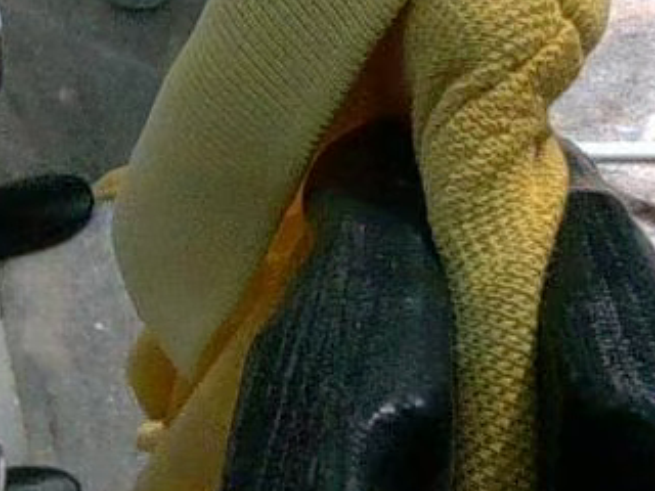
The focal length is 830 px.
### the point at (541, 219) vs the point at (189, 234), which is further away
Reply in plain English.
The point at (189, 234) is further away.

### Which one's nearer, the point at (445, 111) or the point at (54, 172)? Reply in plain English.
I'd say the point at (445, 111).

### Is distance camera to the point at (82, 273) smaller than 2000 mm?
yep

### Which one is more distant from the lens: the point at (244, 80) or the point at (457, 176)? Reply in plain English.
The point at (244, 80) is the more distant one.

